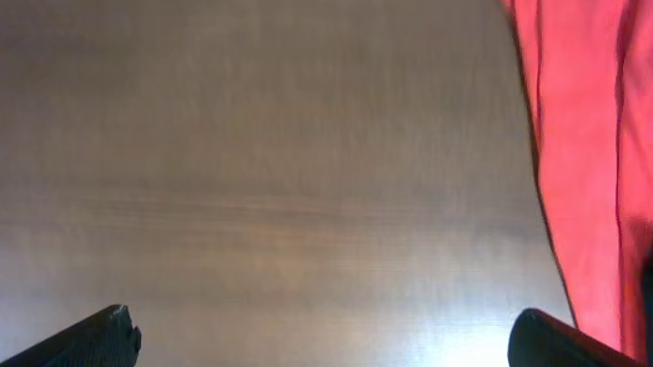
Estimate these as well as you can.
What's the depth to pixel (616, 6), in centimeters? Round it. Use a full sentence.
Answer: Looking through the camera, pixel (616, 6) is about 34 cm away.
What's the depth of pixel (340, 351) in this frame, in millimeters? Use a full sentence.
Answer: Measured from the camera, pixel (340, 351) is 334 mm away.
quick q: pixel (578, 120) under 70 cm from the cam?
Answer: yes
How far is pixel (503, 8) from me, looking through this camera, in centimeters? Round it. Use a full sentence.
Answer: From where the picture was taken, pixel (503, 8) is about 35 cm away.
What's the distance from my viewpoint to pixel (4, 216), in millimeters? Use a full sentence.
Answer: The camera is separated from pixel (4, 216) by 329 mm.
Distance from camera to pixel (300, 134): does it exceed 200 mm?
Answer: yes
